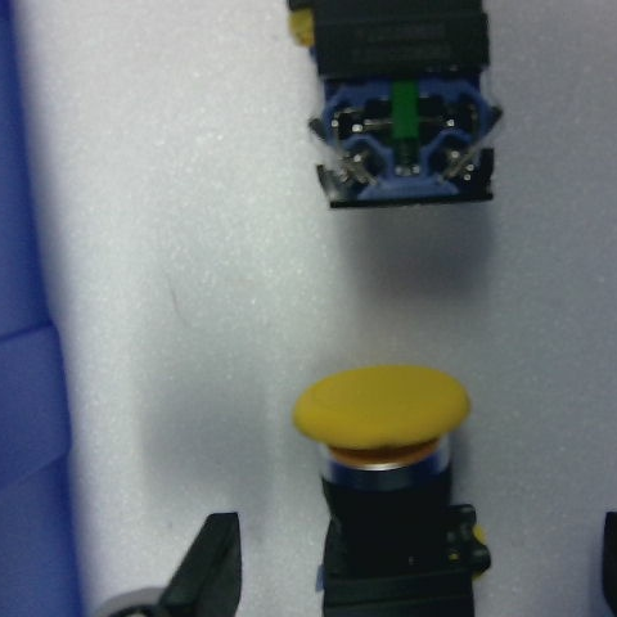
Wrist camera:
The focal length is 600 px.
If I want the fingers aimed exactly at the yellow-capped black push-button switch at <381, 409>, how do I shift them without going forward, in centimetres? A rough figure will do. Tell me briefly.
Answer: Approximately 1 cm left and 4 cm up.
